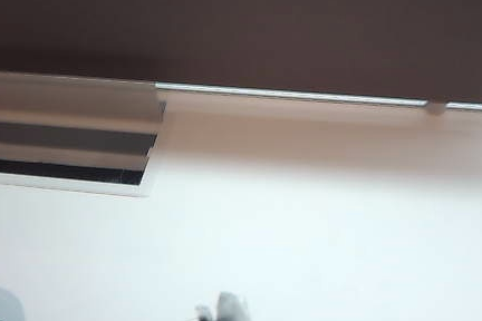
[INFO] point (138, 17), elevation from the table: 13.2 centimetres
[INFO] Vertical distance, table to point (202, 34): 11.4 centimetres
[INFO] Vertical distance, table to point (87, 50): 7.8 centimetres
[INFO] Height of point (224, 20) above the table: 13.5 centimetres
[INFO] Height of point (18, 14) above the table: 12.6 centimetres
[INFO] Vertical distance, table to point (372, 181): 0.0 centimetres
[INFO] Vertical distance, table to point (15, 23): 11.4 centimetres
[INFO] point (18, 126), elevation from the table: 0.0 centimetres
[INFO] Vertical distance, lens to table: 45.5 centimetres
